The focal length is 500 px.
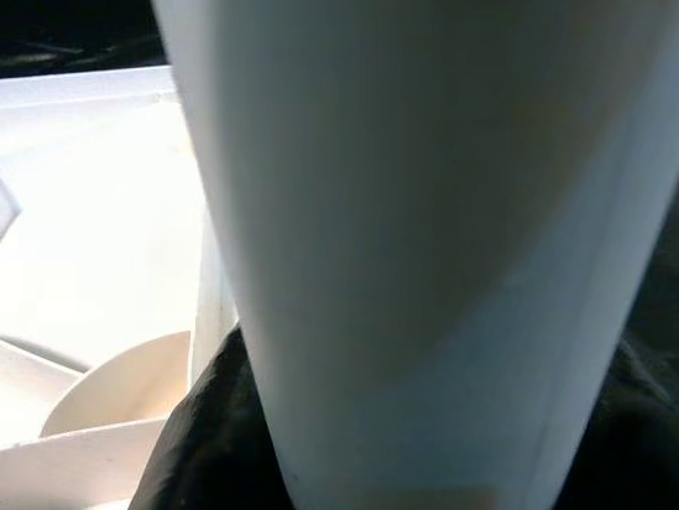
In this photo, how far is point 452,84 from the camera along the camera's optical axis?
0.042m

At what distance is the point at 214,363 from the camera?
0.234 feet

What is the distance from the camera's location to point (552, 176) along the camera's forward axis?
0.046m

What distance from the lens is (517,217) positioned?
48 mm

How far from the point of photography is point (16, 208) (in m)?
0.317

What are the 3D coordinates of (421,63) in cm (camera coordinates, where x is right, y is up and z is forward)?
(0.7, 1.6, 4.1)

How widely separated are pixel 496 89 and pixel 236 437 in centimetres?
4.7

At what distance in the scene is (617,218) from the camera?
5.3cm

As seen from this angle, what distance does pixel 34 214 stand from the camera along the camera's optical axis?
1.024ft

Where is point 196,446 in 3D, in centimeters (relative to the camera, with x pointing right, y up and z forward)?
(-1.7, -2.2, 5.9)

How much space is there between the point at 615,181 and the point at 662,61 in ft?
0.039

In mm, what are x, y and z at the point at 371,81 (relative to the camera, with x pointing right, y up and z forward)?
(3, 15, 43)

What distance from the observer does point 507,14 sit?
1.54 inches

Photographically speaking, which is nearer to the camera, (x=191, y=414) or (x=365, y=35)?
(x=365, y=35)

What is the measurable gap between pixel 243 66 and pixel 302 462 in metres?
0.044

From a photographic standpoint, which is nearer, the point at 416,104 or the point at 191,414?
the point at 416,104

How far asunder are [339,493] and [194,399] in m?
0.022

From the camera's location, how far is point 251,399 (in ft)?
0.209

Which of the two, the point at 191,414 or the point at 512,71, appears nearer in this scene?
the point at 512,71

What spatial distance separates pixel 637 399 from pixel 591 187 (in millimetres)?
29
